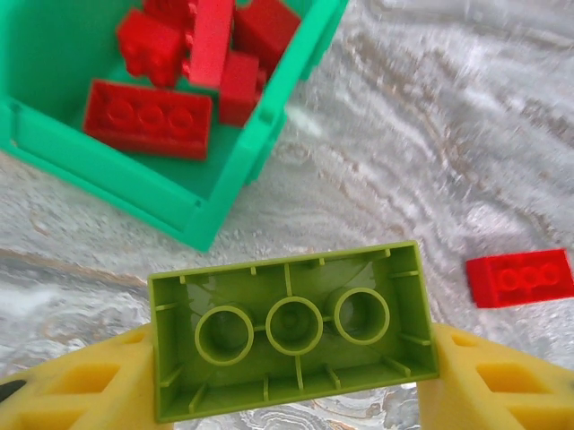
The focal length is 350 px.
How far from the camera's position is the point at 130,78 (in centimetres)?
21.9

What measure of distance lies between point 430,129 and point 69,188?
0.806 feet

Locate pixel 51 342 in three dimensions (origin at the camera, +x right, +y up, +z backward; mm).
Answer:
(-122, -65, -177)

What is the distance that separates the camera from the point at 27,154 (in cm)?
16.5

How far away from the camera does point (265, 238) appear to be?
21.5 centimetres

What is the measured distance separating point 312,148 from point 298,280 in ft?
0.523

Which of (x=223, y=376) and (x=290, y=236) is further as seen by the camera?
(x=290, y=236)

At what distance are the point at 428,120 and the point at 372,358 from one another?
0.222 metres

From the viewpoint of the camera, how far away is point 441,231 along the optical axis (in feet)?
0.793

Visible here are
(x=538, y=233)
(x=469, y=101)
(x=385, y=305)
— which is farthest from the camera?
(x=469, y=101)

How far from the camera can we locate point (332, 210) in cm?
22.9

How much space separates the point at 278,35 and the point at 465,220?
177mm

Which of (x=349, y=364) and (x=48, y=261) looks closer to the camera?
(x=349, y=364)

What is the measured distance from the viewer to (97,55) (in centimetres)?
19.7

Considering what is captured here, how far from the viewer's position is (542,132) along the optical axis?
28.7 cm

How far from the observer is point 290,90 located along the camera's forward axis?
15.6cm

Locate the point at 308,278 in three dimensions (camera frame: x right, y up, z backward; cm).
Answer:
(0.5, -1.6, -9.3)
